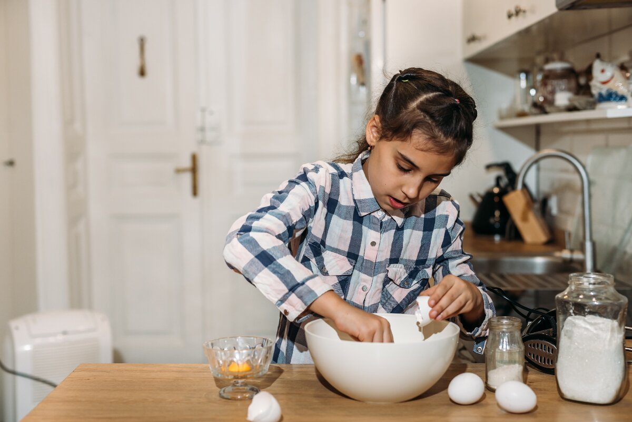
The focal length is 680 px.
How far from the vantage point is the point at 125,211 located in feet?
11.0

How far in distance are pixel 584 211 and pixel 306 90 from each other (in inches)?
72.0

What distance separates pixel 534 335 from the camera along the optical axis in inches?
43.2

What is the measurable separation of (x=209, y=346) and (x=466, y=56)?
1978mm

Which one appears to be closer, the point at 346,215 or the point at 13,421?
the point at 346,215

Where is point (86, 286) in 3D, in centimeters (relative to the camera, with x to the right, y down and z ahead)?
(-112, 37, 332)

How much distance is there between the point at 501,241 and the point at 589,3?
124 centimetres

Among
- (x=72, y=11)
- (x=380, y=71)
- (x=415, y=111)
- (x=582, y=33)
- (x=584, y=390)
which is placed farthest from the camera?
(x=72, y=11)

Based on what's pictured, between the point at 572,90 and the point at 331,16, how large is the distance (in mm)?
1473

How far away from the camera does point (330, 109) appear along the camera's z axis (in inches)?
126

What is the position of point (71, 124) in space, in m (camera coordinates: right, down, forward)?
(-1.14, -0.40, 3.17)

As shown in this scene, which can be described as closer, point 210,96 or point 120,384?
point 120,384

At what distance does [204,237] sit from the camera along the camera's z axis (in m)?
3.36

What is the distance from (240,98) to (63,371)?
1590 millimetres

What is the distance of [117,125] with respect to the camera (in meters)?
3.34

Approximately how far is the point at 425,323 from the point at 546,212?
5.92 ft

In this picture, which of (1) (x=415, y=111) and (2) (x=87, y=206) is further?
(2) (x=87, y=206)

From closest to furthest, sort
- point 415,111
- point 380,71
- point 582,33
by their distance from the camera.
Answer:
point 415,111 → point 582,33 → point 380,71

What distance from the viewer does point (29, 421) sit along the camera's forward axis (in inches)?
32.9

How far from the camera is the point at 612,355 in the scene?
0.89m

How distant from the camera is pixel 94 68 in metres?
3.31

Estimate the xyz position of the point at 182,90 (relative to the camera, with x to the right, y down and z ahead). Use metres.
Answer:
(-0.65, -0.59, 3.30)

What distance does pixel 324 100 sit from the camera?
3209 mm
